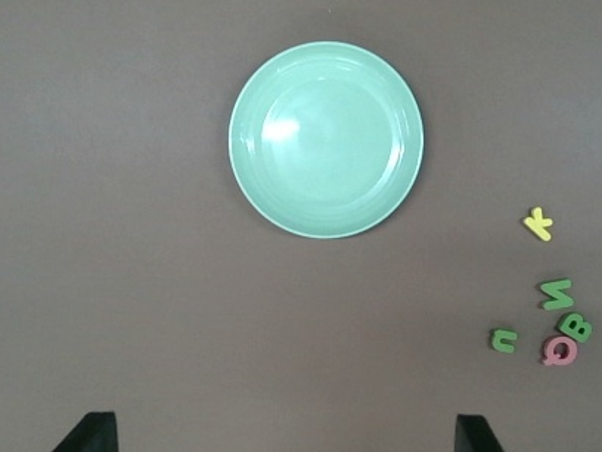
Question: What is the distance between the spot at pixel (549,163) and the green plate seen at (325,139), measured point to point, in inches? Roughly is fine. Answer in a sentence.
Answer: The segment joining the spot at pixel (549,163) and the green plate seen at (325,139) has a length of 9 in.

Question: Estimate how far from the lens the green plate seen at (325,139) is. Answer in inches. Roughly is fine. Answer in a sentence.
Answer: The green plate seen at (325,139) appears at a camera distance of 24 in.

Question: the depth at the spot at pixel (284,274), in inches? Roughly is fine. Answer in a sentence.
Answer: The distance between the lens and the spot at pixel (284,274) is 25 in.

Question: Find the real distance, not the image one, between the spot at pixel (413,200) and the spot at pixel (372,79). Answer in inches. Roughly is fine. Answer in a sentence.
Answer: The distance of the spot at pixel (413,200) from the spot at pixel (372,79) is about 5 in.

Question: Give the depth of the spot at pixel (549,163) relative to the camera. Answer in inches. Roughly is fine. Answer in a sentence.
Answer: From the viewpoint of this photo, the spot at pixel (549,163) is 23 in away.

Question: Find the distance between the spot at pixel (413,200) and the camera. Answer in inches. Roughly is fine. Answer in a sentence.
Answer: From the viewpoint of this photo, the spot at pixel (413,200) is 24 in away.

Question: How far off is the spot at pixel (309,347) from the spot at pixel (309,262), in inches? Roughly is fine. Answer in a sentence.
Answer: The spot at pixel (309,262) and the spot at pixel (309,347) are 4 in apart.

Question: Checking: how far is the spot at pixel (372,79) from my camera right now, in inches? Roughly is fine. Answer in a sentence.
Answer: From the lens, the spot at pixel (372,79) is about 23 in away.

